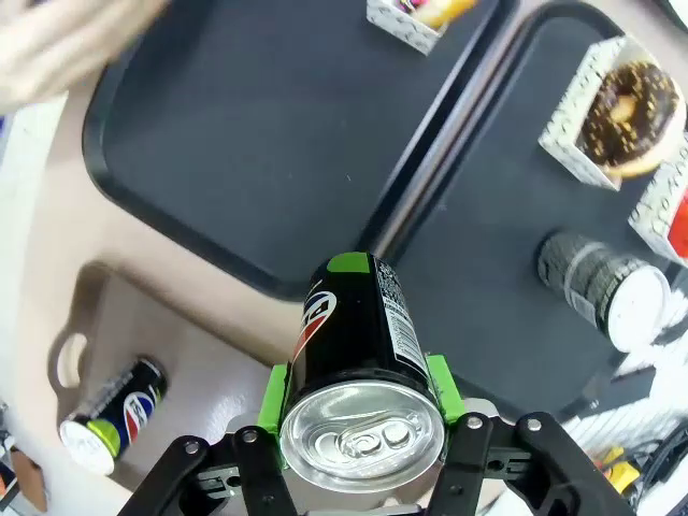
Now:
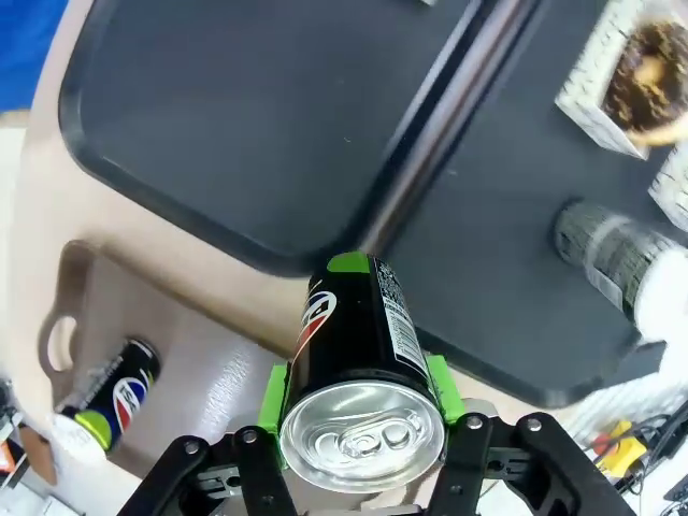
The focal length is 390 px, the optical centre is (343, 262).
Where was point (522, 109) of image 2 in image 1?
[508, 148]
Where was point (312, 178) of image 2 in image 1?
[317, 211]
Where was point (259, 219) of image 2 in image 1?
[267, 247]
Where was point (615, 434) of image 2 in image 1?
[608, 461]
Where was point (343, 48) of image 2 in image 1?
[347, 94]
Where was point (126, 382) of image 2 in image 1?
[135, 396]
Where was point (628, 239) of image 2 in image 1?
[602, 262]
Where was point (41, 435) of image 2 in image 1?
[33, 461]
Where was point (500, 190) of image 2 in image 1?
[487, 223]
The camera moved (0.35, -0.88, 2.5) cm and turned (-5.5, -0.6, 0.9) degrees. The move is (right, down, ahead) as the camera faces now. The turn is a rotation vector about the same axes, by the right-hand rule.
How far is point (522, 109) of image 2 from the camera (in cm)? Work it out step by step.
Match in image 1: (508, 148)
Lens distortion: too large to triangulate
Depth ≈ 23.1 cm
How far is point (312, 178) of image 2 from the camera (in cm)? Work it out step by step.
Match in image 1: (317, 211)
Lens distortion: small
Without the rotation = (317, 211) rotated by (5.5, 0.6, -0.9) degrees = (320, 173)
Shift in x = 320 − 312 = 8 px, too small to triangulate
Depth ≈ 25.6 cm
